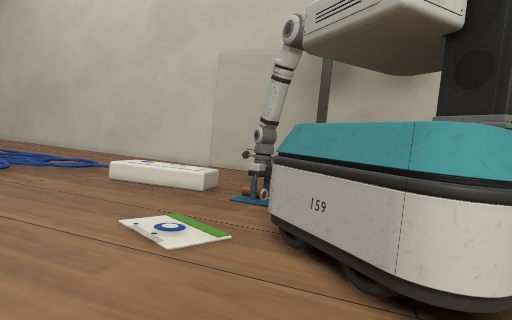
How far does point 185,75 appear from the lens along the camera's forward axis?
2.496 m

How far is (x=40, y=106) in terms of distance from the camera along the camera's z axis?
3.003 metres

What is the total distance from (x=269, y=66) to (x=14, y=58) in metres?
2.584

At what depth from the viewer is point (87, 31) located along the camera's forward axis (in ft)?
9.201

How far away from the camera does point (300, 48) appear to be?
1.047m

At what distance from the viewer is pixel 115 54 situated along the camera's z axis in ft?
8.894

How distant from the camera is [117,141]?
2.721m

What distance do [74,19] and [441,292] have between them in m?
3.367

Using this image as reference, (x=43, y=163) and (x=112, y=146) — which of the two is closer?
(x=43, y=163)

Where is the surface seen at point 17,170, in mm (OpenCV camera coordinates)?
(-1000, 44, 1353)

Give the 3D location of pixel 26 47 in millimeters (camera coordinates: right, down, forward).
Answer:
(-2168, -1063, 3048)

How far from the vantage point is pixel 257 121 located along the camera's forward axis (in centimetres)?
228.5

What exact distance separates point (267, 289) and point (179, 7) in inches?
99.22

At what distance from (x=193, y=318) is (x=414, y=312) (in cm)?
30.7

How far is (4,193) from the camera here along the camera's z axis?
0.921m

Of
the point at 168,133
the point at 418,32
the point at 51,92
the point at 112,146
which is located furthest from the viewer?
the point at 51,92

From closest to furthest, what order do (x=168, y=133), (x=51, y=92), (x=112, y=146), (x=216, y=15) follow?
(x=216, y=15)
(x=168, y=133)
(x=112, y=146)
(x=51, y=92)

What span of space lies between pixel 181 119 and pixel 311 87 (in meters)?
1.031

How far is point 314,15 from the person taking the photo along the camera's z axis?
64.1cm

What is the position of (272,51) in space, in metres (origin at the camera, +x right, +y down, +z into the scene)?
(0.116, -0.762, 2.266)

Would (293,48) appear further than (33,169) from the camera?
No

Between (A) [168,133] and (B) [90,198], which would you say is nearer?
(B) [90,198]

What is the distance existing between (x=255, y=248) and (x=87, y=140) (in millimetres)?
2643
